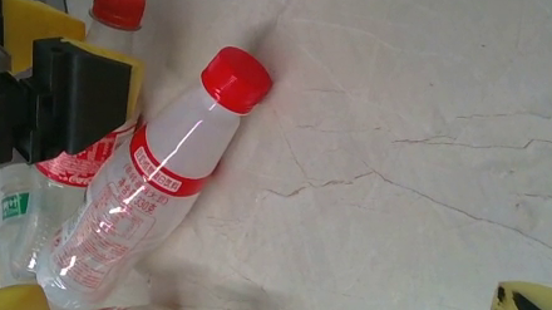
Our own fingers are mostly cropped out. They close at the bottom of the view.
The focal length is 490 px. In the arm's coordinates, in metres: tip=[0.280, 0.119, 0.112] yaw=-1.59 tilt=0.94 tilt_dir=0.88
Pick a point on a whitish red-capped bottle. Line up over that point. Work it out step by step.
Whitish red-capped bottle: at (161, 172)
Where the gripper would land: (496, 242)
Offset right in the picture ≈ -0.150 m
Offset up in the picture ≈ 0.021 m
Picture right, in the arm's axes = (cos(yaw), sin(yaw)) = (cos(-1.59), sin(-1.59)) = (-0.019, -1.000)
Picture up, in the arm's axes = (-sin(yaw), cos(yaw)) = (1.000, -0.019)
Move = offset right × picture right + offset up × picture up = -0.150 × (-0.019, -1.000) + 0.021 × (1.000, -0.019) = (0.024, 0.150) m
New position = tip + move = (0.280, 0.119) + (0.024, 0.150) = (0.304, 0.269) m
Distance to move = √(0.024² + 0.150²) = 0.152 m
Lined up before moving (within 0.02 m)? 0.152 ≥ 0.02, so no
